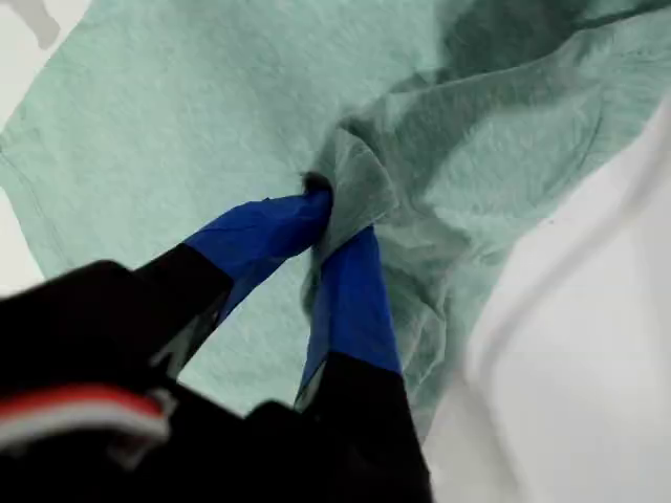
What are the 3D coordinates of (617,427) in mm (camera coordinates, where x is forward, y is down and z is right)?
(243, 82, 133)

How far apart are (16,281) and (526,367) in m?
0.367

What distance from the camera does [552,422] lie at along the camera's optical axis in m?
0.255

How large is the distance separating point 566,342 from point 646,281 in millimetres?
44

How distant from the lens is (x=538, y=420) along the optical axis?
0.258 metres

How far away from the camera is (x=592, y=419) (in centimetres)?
24.7

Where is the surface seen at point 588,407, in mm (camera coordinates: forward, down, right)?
(246, 74, 122)

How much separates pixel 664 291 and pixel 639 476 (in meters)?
0.091

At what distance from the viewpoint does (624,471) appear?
24.5cm

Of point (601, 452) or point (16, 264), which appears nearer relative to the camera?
point (601, 452)

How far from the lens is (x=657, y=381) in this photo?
233mm

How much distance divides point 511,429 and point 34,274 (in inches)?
13.62

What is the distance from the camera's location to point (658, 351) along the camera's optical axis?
9.06 inches

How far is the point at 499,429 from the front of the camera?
26.7 centimetres

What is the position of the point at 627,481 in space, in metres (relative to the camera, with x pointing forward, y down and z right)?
(0.245, 0.109, 0.140)

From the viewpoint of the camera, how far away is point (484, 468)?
0.273 meters

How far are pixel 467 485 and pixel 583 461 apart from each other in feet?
0.201

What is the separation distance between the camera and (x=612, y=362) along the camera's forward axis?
9.38 inches

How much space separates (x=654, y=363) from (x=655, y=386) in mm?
11

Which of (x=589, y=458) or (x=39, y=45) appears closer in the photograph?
(x=589, y=458)

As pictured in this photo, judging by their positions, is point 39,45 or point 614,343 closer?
point 614,343
